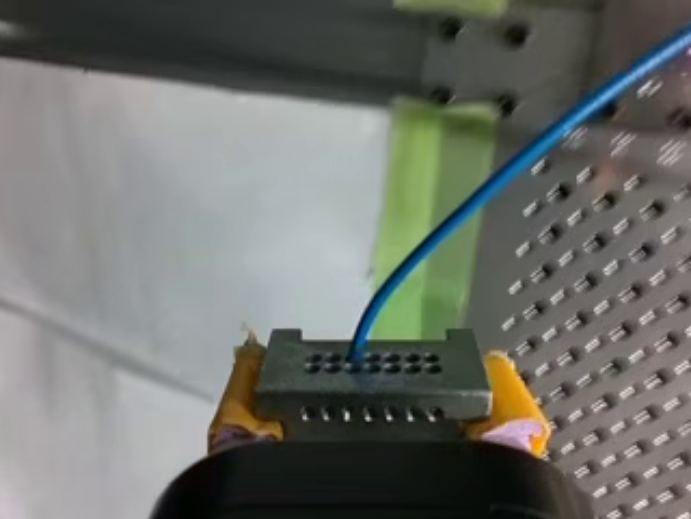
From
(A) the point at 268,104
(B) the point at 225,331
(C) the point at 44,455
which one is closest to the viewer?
(A) the point at 268,104

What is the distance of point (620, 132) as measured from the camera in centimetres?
27.8

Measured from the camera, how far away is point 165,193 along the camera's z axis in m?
0.386

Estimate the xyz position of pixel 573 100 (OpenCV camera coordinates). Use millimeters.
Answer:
(99, -69, 283)

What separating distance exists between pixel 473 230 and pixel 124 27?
0.737 ft

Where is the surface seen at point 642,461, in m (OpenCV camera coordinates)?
(0.147, 0.100, 0.316)

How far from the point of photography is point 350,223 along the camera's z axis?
0.341 m

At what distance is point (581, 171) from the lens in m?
0.290

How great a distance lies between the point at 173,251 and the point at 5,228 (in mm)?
144

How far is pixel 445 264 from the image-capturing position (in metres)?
0.327

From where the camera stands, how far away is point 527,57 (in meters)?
0.285

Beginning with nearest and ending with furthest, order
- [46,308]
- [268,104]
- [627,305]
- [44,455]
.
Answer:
[627,305]
[268,104]
[46,308]
[44,455]

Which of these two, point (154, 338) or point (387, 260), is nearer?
point (387, 260)

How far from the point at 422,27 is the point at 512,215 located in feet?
0.316

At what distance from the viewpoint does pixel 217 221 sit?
1.235ft

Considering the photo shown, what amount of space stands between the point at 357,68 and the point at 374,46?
1.3 cm

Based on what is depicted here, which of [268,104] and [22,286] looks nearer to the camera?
[268,104]

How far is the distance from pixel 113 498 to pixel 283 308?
24.8cm

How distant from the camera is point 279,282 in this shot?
37.0cm

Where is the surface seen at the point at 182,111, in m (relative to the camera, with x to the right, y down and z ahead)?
(-0.090, -0.081, 0.364)

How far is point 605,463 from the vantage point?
324 millimetres

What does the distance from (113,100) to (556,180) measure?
251 millimetres

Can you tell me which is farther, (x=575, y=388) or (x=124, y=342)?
(x=124, y=342)
